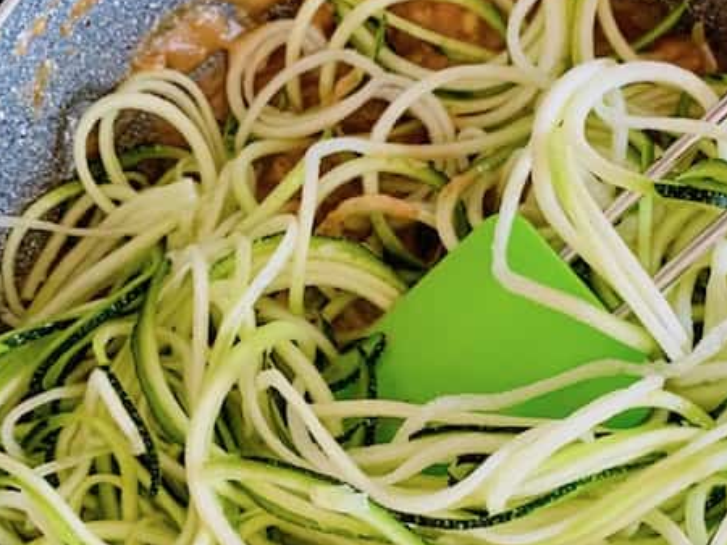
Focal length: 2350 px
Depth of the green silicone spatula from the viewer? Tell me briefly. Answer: The green silicone spatula has a depth from the camera of 52.3 cm.
